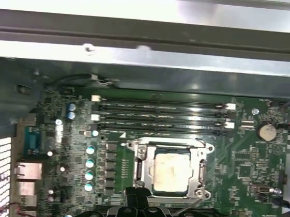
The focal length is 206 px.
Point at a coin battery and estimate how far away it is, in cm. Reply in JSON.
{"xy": [268, 131], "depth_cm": 23.7}
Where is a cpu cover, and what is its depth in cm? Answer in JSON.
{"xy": [198, 172], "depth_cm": 23.3}
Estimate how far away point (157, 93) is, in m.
0.234
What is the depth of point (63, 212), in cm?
23.3
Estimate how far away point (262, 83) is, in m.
0.165
